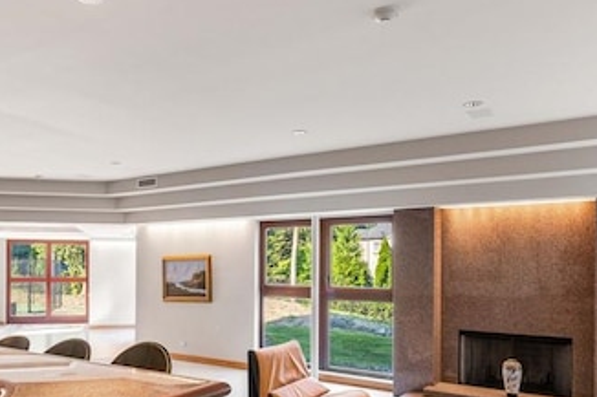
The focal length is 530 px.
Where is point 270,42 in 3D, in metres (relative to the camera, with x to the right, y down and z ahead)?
(-0.20, -0.95, 3.44)

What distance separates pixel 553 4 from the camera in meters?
3.14

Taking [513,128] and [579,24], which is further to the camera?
[513,128]

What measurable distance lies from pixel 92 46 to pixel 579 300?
5247 mm

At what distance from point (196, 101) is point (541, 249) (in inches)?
157

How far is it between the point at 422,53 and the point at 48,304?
11464 mm

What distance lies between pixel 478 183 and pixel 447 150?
48 centimetres

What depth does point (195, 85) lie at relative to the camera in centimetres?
412

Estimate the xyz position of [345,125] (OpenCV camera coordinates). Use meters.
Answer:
(0.42, -0.70, 5.52)

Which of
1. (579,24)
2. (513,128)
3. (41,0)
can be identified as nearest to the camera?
(41,0)

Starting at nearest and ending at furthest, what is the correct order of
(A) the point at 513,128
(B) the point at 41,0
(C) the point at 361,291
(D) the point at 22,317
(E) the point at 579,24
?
(B) the point at 41,0
(E) the point at 579,24
(A) the point at 513,128
(C) the point at 361,291
(D) the point at 22,317

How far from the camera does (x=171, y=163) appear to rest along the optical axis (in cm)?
729

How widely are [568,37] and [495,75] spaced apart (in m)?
0.67

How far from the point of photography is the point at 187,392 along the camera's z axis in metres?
2.07

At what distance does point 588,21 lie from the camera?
3362mm

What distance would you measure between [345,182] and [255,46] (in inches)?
139

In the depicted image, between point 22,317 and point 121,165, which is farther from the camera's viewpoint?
point 22,317

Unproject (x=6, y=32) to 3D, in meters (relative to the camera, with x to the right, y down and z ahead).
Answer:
(-1.74, -0.98, 3.08)

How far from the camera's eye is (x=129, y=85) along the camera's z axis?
4.04 meters

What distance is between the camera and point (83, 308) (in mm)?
12397

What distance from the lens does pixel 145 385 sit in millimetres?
2159

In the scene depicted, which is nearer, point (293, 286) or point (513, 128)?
point (513, 128)

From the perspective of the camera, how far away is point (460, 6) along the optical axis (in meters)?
3.10
